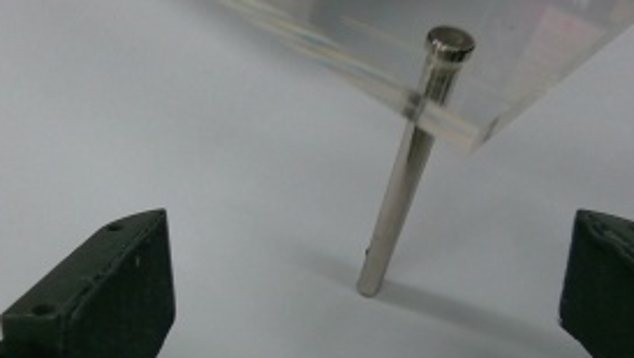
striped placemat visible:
Nope.
